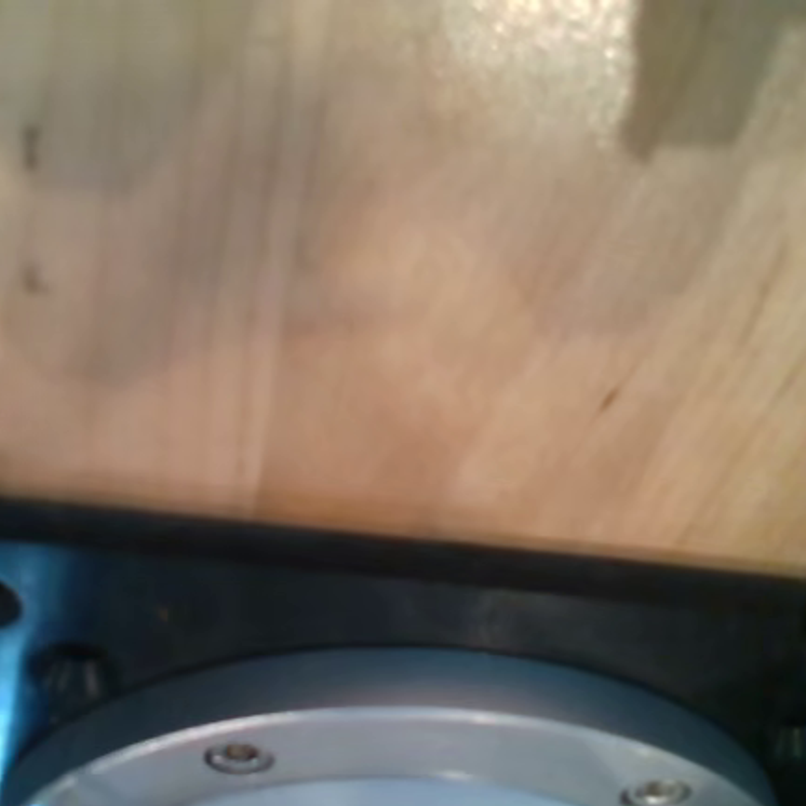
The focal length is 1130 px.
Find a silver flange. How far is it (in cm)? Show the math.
Pixel: (416, 765)
Opposite edges: (21, 771), (760, 771)
Span in the image = 760 - 21 = 739 px
True span ≈ 9.8 cm
Depth = focal length × true span / span in the image = 1130 × 9.8 / 739 = 15.0 cm
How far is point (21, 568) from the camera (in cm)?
13.5
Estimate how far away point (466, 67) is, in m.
0.093
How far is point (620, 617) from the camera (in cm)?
14.0
